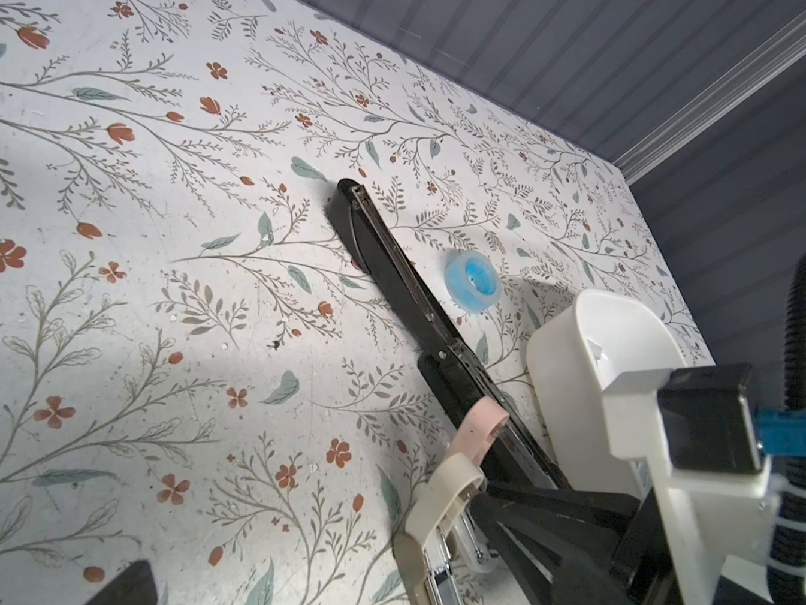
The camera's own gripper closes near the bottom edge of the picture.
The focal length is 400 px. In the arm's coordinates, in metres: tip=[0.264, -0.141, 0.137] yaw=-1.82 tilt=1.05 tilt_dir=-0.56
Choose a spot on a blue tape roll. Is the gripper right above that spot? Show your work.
Blue tape roll: pixel (471, 274)
Going straight down, the gripper lands at: (226, 589)
Gap right in the image ≈ 0.187 m
Gap up in the image ≈ 0.238 m
Image right, in the arm's axes = (cos(yaw), sin(yaw)) = (cos(-1.82), sin(-1.82)) = (-0.247, -0.969)
Image up, in the arm's axes = (-sin(yaw), cos(yaw)) = (0.969, -0.247)
Move = gap right × image right + gap up × image up = 0.187 × (-0.247, -0.969) + 0.238 × (0.969, -0.247) = (0.184, -0.240) m
Target = tip + move = (0.264, -0.141) + (0.184, -0.240) = (0.448, -0.381) m
Length of the move = √(0.184² + (-0.240)²) = 0.302 m
Lined up (within 0.02 m)? 0.302 ≥ 0.02, so no
